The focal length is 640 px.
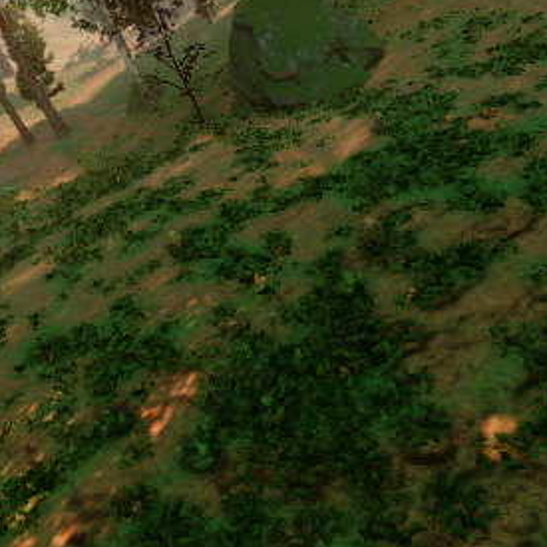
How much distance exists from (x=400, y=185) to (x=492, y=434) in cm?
939

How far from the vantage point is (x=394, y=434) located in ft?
35.2

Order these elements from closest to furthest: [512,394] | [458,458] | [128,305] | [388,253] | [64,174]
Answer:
[458,458]
[512,394]
[388,253]
[128,305]
[64,174]

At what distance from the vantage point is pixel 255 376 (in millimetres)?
13091

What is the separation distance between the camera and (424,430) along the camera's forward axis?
10543mm

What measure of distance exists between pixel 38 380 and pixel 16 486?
401 centimetres

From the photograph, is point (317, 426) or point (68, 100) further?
point (68, 100)

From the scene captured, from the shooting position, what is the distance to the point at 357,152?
2162 centimetres

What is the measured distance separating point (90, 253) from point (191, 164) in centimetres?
695

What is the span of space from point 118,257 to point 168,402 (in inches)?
351

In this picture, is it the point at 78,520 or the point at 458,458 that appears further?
the point at 78,520

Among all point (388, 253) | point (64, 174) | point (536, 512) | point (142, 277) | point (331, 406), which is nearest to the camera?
point (536, 512)

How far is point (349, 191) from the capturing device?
19.2m

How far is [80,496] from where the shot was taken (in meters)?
11.6

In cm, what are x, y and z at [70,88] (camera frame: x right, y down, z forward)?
(-2002, -1809, 5966)

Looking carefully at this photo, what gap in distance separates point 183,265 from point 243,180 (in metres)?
5.61

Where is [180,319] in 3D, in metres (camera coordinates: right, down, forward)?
(-2.48, 1.17, 16.06)

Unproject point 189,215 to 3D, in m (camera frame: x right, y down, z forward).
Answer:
(-3.04, -2.00, 21.95)

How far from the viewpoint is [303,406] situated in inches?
465

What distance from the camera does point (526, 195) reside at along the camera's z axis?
52.3 feet

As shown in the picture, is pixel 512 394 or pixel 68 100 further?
pixel 68 100

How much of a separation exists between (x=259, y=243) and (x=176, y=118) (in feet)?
64.5

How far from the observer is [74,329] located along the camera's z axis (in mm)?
17393
